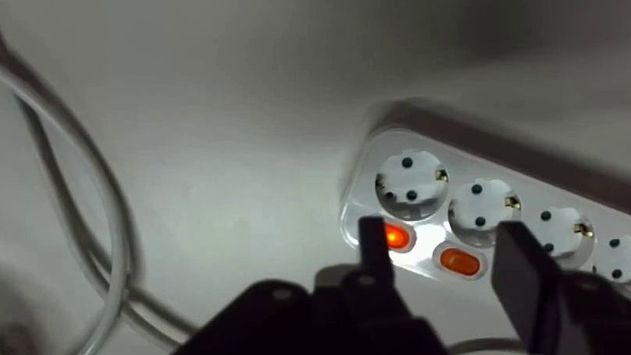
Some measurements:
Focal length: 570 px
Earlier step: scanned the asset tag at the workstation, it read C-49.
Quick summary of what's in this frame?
A black gripper is over a white power strip with round sockets and orange-red switches, on a pale surface with a light-coloured cable at the left.
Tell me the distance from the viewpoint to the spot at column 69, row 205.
35.4 cm.
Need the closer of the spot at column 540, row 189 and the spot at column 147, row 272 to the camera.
The spot at column 540, row 189.
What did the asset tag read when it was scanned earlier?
The asset tag read C-49.
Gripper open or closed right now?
Open, fingers apart.
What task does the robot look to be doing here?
It seems to be operating a switch on the power strip.
